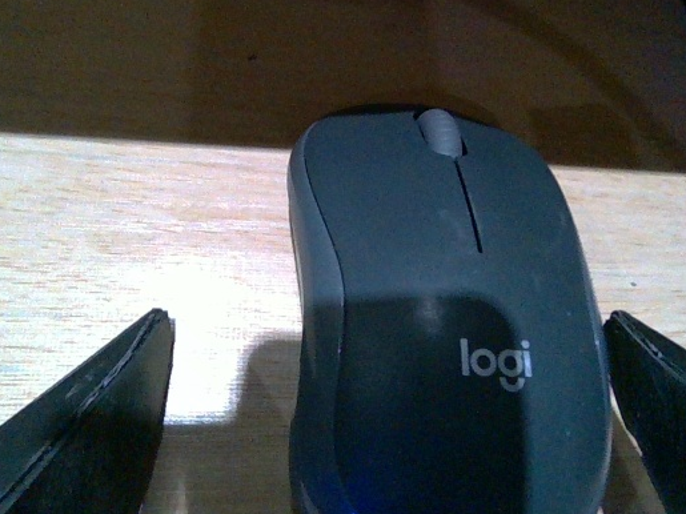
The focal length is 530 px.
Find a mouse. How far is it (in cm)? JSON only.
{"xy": [454, 398], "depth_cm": 8.3}
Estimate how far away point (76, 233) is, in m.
0.114
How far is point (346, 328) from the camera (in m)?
0.088
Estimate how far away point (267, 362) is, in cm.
10.9
